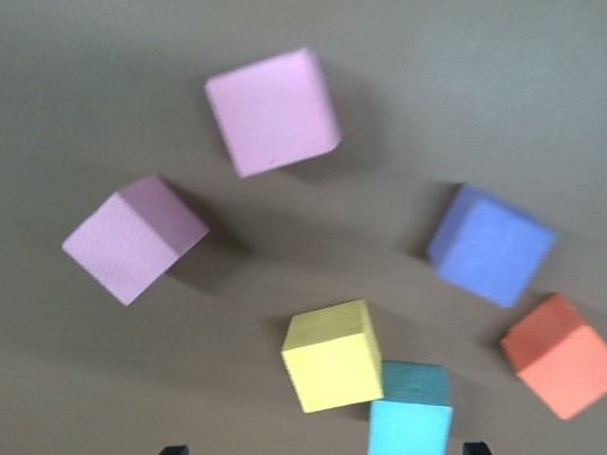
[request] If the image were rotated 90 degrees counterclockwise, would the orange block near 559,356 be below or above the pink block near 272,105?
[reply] above
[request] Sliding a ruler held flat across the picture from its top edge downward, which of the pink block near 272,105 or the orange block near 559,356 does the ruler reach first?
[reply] the pink block
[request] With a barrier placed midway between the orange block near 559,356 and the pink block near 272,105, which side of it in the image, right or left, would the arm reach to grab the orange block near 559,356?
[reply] right
